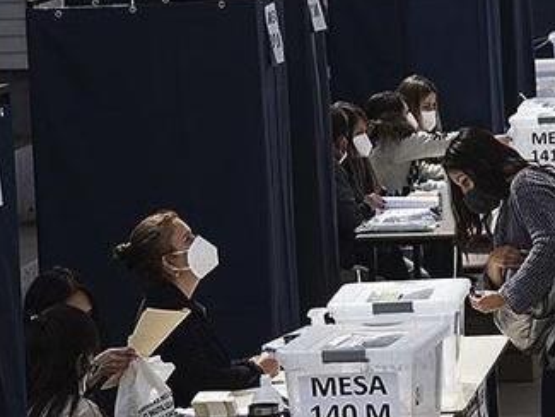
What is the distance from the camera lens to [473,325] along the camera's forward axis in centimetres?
1359

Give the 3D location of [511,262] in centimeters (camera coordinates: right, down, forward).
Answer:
(85, 20, 923)

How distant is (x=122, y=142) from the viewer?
10.1 meters

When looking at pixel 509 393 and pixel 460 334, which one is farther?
pixel 509 393

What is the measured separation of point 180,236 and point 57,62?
4.32 ft

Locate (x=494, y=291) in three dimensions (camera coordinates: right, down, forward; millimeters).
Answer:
(803, 307, 9412)

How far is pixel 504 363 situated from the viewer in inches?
519

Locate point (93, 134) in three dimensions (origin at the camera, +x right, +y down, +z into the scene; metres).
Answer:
(-0.73, -0.29, 10.11)

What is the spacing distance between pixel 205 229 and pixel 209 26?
2.65 ft

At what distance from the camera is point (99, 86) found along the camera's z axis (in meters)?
10.1

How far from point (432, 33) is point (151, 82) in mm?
6351

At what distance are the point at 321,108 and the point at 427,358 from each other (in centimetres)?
348

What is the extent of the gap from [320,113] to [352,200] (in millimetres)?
1478

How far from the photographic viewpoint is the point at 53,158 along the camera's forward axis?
33.3 feet

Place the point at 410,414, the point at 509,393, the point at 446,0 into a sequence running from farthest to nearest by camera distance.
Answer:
the point at 446,0, the point at 509,393, the point at 410,414

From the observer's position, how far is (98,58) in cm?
1004

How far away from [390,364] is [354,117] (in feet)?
18.9

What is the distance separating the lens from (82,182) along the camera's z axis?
10.2 metres

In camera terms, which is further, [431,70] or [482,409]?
[431,70]

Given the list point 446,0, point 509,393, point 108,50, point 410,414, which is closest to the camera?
point 410,414

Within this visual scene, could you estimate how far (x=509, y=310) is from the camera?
29.7 feet

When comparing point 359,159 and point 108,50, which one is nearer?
point 108,50

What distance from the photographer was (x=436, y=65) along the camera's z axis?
16.3 metres
